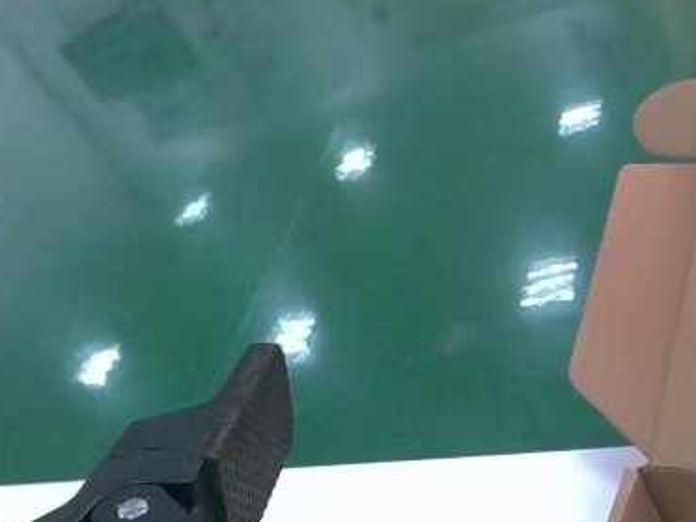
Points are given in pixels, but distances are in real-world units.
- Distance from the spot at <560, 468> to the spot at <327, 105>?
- ~2.58 m
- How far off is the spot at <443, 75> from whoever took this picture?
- ~2.68 m
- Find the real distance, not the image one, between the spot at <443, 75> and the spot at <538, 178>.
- ~0.74 m
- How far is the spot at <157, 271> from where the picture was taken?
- ~2.66 m
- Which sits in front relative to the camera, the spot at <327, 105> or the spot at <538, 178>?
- the spot at <538, 178>
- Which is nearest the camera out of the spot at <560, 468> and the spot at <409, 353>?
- the spot at <560, 468>
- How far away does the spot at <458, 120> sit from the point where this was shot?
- ~2.45 m
